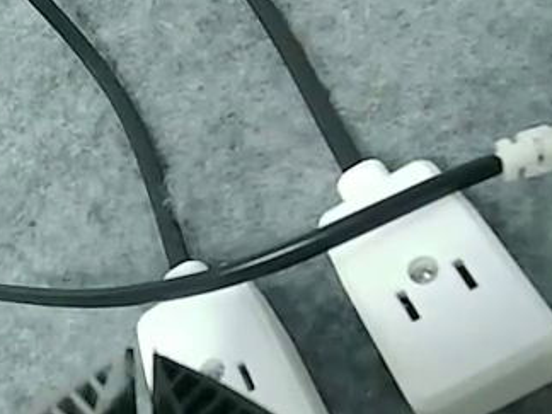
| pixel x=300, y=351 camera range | 17.2 centimeters |
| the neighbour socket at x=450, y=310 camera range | 14.5 centimeters |
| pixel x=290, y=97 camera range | 20.0 centimeters |
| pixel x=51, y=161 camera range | 22.0 centimeters |
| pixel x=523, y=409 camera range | 15.3 centimeters |
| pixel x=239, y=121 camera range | 20.3 centimeters |
